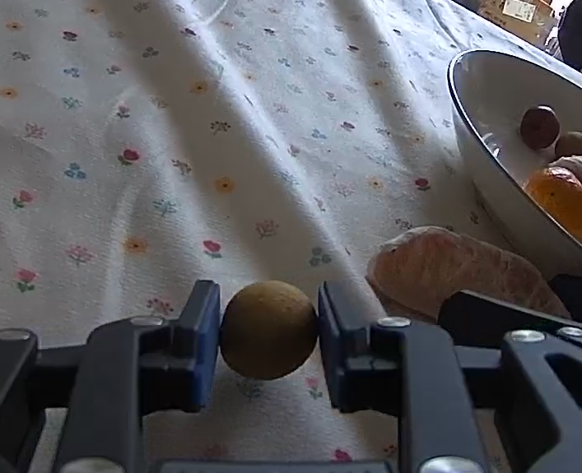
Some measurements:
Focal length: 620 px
distance from camera to the surface at 306,57 (cm): 32.4
depth reading for the surface at 237,426 (cm): 16.1
depth reading for the surface at 154,205 (cm): 20.2
direct distance the surface at 154,205–the surface at 70,30 (cm): 11.0
